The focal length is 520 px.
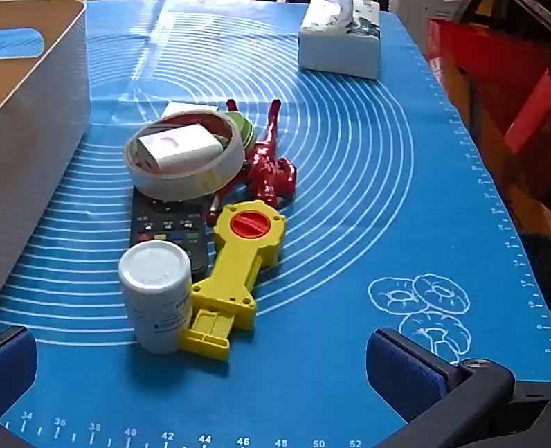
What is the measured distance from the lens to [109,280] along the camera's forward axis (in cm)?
32.4

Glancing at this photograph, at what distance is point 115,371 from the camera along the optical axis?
10.80 inches

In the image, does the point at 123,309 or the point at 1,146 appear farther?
the point at 123,309

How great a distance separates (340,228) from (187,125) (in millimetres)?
141

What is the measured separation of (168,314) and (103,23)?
21.39 inches

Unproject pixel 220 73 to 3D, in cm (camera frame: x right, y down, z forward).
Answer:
(-5.8, -16.4, 54.9)

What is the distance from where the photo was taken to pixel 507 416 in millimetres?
85

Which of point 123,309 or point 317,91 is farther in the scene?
point 317,91

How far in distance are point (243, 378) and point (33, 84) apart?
0.728 ft

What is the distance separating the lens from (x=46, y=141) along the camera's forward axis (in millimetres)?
335

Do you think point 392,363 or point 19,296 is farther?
point 19,296

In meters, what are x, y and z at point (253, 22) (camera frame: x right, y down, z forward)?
(-0.025, -0.276, 0.676)

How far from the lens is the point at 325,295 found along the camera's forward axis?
33.0cm

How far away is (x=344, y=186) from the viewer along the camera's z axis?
414mm

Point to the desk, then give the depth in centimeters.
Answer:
(455, 212), 40.1 centimeters

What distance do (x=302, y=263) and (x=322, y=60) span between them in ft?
0.97

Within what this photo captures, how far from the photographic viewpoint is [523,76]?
107.3 centimetres

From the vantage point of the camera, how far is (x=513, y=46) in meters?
1.07
